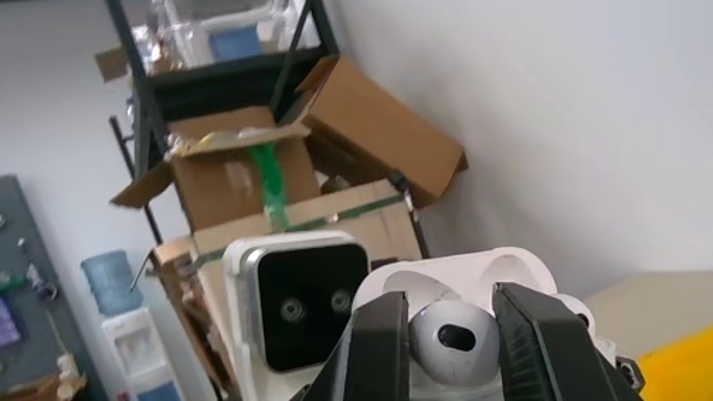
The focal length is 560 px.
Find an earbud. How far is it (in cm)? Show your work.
Position in the image: (452, 343)
Endpoints: (455, 301), (455, 386)
Span in the image = 386 - 301 = 85 px
True span ≈ 1.5 cm
Distance = focal length × true span / span in the image = 560 × 1.5 / 85 = 9.9 cm
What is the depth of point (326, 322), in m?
0.193
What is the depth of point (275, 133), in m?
0.983
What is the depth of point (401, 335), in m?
0.076
